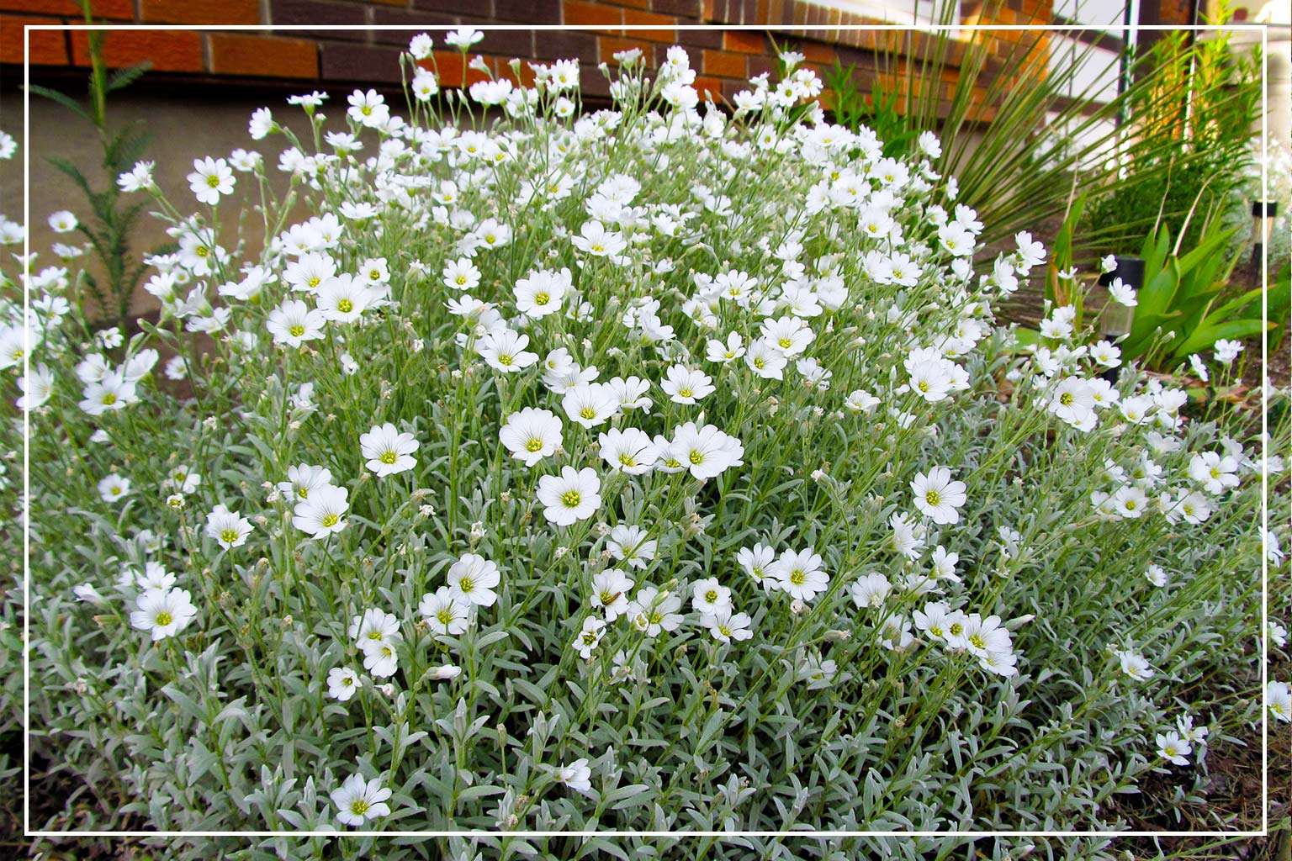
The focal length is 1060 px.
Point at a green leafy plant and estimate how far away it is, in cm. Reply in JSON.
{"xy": [1191, 301], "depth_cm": 184.3}
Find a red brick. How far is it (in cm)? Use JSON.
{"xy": [145, 50], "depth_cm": 162.0}
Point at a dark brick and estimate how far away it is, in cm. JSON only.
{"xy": [359, 63], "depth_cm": 178.0}
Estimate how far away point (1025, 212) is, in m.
2.111
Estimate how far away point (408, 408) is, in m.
1.187
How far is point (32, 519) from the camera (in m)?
1.150
